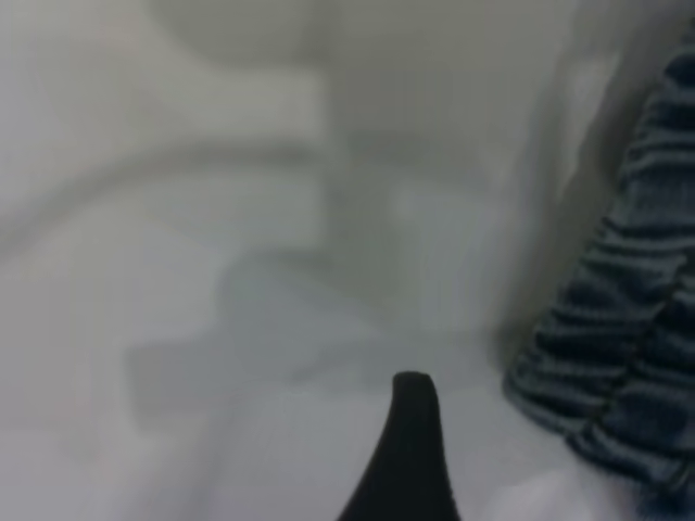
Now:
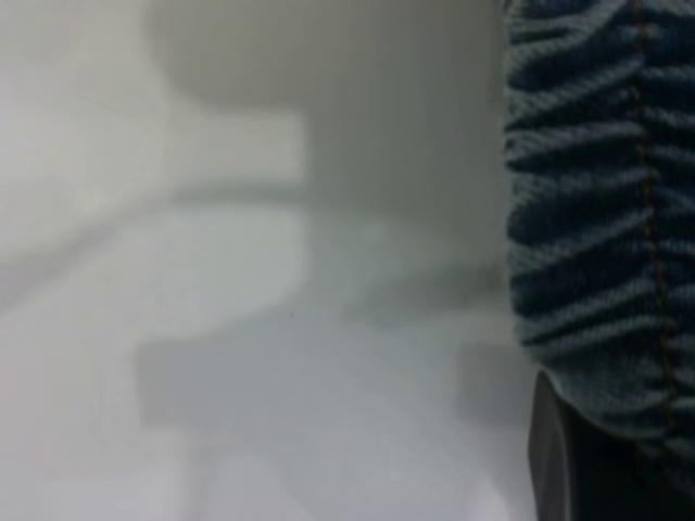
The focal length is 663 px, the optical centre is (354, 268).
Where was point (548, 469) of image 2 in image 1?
on the gripper
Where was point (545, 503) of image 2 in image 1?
on the gripper
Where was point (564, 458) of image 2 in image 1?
on the gripper
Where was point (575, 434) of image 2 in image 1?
on the gripper
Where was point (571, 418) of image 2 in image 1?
on the gripper
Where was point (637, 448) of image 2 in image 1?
on the gripper
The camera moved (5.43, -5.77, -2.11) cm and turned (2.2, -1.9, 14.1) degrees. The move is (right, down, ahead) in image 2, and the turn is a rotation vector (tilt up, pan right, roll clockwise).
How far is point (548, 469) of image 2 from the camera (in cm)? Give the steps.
Match in image 1: it moves with the camera, so can't triangulate
Depth by eye ≈ 11.5 cm
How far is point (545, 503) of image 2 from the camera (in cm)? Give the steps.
Match in image 1: it moves with the camera, so can't triangulate
Depth by eye ≈ 11.7 cm
